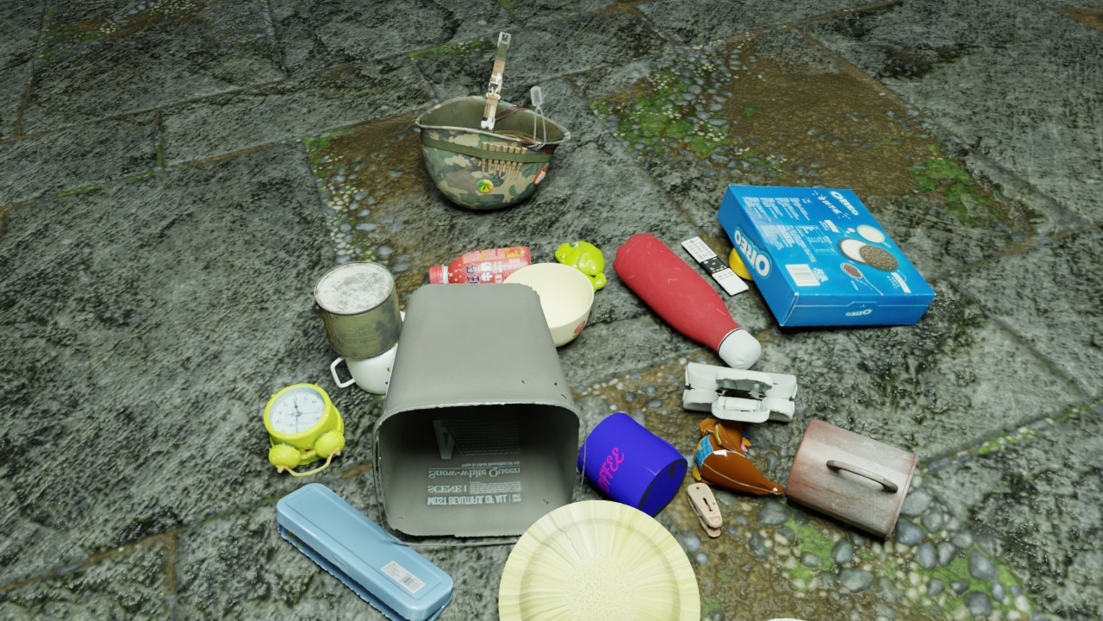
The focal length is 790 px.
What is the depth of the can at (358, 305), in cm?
91.8
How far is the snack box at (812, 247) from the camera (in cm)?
104.0
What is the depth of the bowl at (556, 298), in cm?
99.4
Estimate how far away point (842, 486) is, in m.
0.73
